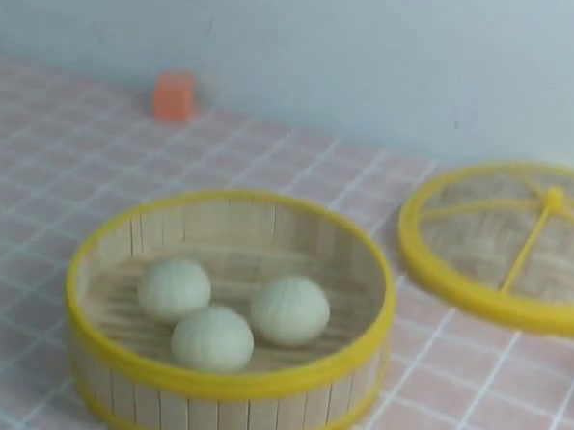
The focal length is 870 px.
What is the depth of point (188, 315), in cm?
59.6
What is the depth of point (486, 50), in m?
0.754
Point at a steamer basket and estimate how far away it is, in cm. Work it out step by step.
Location: (257, 415)
Opposite edges: (70, 327), (390, 327)
Span in pixels = 390 − 70 = 320 px
Physical span ≈ 20.1 cm
Distance = focal length × physical span / span in pixels = 870 × 20.1 / 320 = 54.6 cm
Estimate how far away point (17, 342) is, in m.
0.653
